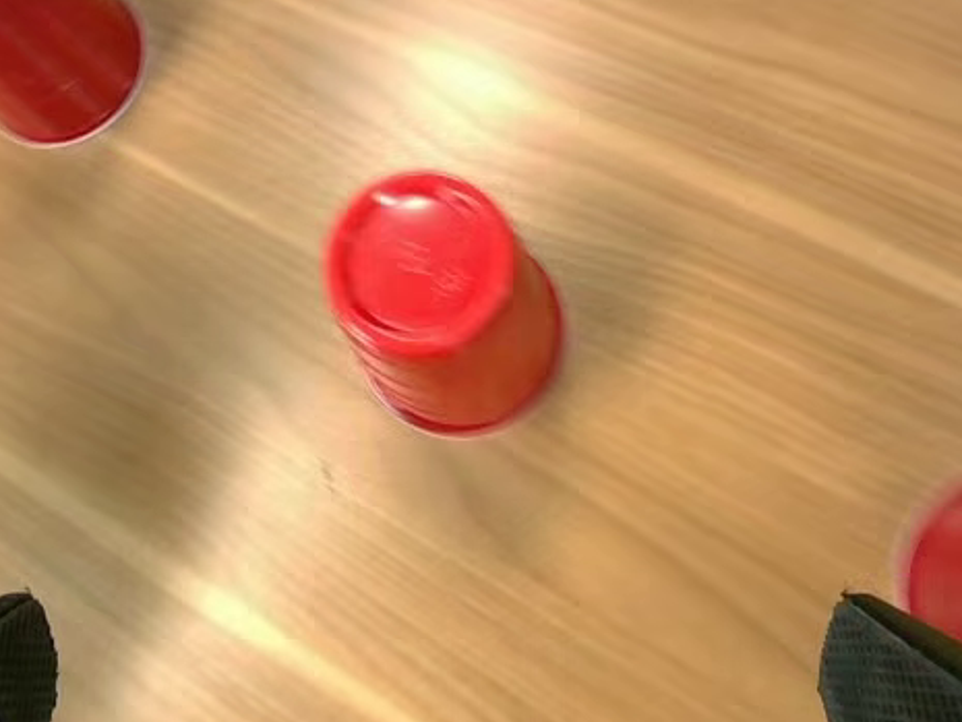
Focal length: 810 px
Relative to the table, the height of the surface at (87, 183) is zero centimetres.
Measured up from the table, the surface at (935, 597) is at two centimetres.
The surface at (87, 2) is four centimetres above the table.
